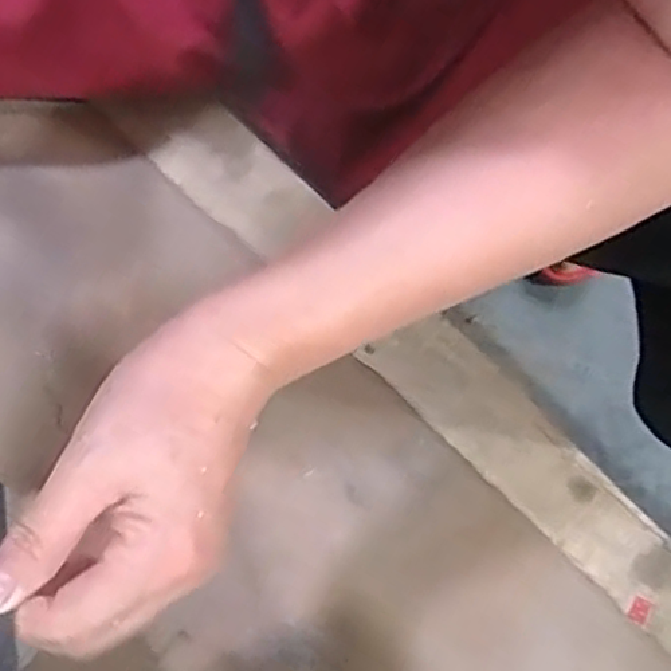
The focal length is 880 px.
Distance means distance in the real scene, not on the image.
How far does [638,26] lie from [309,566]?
0.372 m

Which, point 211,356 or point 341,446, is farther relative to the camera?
point 341,446

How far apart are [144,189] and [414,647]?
35.1cm

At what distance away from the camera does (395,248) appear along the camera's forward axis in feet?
0.994

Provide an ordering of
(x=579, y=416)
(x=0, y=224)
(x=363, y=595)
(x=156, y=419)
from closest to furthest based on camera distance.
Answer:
(x=156, y=419), (x=363, y=595), (x=0, y=224), (x=579, y=416)

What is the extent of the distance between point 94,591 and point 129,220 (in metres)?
0.373

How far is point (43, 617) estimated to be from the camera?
26.4 centimetres

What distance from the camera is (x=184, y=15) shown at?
0.518 m

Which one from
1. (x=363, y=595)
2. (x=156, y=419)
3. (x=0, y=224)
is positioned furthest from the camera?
(x=0, y=224)

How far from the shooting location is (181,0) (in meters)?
0.512

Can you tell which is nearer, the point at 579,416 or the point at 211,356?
the point at 211,356

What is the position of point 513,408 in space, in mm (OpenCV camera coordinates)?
(117, 48, 579)

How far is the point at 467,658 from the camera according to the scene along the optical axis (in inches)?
20.89

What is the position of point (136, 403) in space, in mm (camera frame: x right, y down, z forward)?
(-64, 22, 283)

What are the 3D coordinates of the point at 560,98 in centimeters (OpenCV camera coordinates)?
(7.6, -8.1, 30.5)

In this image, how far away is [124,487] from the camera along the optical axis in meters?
0.271

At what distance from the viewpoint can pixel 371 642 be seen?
0.533m

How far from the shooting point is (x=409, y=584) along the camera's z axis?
1.783 ft

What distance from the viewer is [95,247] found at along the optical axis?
590 mm

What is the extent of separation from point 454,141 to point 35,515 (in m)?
0.190

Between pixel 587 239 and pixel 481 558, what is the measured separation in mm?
281

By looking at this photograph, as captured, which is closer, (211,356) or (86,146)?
(211,356)

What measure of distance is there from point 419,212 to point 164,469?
0.122 meters
